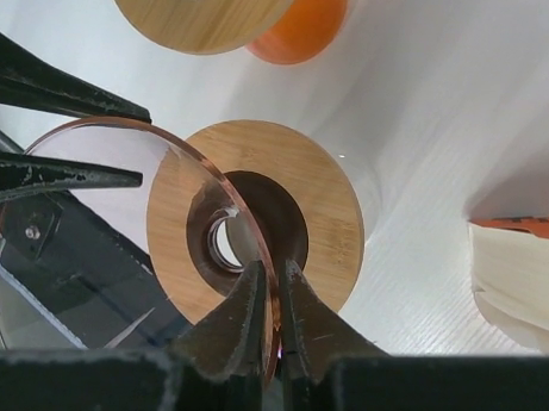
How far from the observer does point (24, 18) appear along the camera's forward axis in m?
0.460

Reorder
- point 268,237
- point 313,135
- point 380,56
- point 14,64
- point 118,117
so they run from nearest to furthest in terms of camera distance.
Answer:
point 14,64 → point 118,117 → point 268,237 → point 380,56 → point 313,135

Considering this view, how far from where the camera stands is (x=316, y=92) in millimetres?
363

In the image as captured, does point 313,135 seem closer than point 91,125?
No

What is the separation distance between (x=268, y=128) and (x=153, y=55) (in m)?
0.231

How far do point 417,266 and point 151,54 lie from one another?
0.287m

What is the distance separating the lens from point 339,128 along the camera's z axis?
1.179ft

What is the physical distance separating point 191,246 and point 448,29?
0.232 m

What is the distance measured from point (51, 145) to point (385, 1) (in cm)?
26.9

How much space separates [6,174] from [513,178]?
309 mm

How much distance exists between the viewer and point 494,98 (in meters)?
0.318

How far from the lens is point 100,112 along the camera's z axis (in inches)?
5.81

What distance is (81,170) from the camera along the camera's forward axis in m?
0.133

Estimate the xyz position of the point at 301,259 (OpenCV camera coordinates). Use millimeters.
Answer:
(13, 26, 228)

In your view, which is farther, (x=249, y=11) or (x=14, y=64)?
(x=249, y=11)

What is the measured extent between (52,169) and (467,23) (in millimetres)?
295

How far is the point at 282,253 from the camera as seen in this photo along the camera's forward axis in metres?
0.226

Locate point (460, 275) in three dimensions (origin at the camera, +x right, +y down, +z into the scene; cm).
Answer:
(13.7, 5.2, 34.0)

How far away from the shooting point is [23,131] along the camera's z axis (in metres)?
0.482

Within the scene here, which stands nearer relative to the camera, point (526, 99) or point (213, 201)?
point (213, 201)

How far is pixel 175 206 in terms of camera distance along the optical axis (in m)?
0.242

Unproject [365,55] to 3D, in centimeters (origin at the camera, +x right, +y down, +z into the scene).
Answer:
(6.7, -11.1, 34.6)

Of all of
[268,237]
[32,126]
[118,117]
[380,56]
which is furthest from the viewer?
[32,126]
